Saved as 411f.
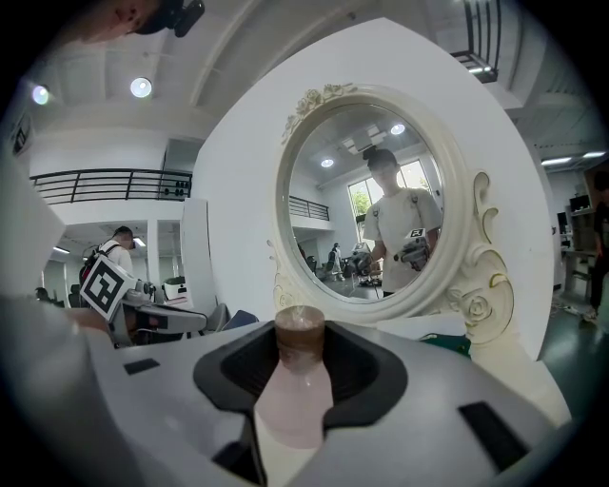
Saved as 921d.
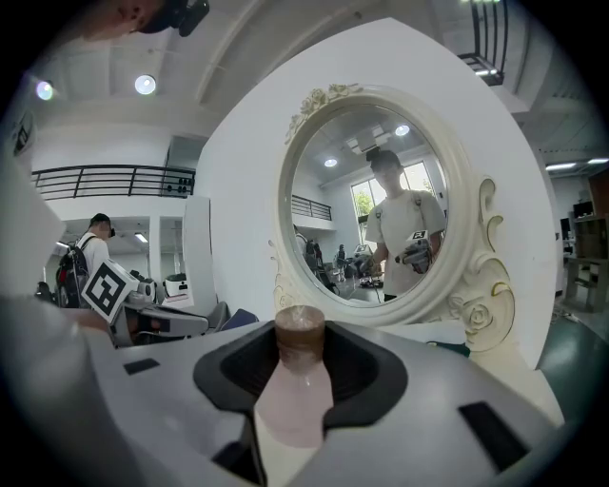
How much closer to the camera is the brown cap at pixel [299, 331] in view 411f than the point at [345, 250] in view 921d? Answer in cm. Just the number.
28.6
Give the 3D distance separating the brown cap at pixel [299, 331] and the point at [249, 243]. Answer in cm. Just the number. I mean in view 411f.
67.6
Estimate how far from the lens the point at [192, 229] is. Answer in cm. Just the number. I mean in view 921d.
127.8
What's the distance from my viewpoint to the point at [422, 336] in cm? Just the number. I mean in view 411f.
15.4
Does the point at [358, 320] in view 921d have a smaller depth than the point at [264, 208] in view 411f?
Yes
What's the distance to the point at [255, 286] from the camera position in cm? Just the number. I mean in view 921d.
68.5
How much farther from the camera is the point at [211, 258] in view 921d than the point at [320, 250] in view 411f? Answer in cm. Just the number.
96.2
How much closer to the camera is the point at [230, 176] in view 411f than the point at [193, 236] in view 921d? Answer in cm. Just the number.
38.8
